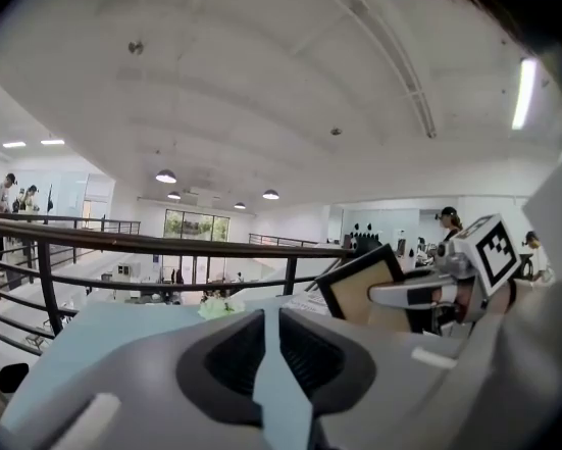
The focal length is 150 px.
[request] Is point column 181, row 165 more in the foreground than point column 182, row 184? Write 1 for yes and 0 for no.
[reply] 1
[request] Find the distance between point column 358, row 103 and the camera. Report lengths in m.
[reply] Approximately 2.41 metres.
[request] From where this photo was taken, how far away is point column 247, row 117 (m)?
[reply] Approximately 3.04 metres.
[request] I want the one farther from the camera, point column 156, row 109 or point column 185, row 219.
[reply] Point column 185, row 219.
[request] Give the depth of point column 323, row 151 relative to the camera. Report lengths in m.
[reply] Approximately 4.12 metres.
